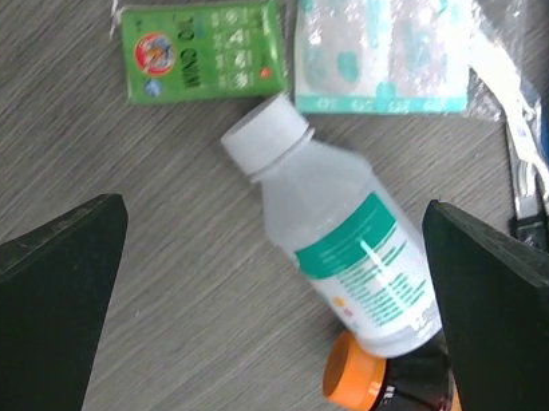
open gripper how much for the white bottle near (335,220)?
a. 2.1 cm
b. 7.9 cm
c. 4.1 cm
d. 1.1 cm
c

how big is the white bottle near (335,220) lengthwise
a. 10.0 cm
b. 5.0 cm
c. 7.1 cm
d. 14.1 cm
a

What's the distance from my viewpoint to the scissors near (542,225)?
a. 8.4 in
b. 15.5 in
a

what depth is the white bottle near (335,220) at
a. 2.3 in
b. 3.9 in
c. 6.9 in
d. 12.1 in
c

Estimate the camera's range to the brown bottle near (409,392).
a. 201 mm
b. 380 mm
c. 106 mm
a

